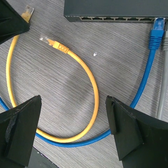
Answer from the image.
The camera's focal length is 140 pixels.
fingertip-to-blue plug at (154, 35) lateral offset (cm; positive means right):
+9.4
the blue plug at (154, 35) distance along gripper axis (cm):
6.2
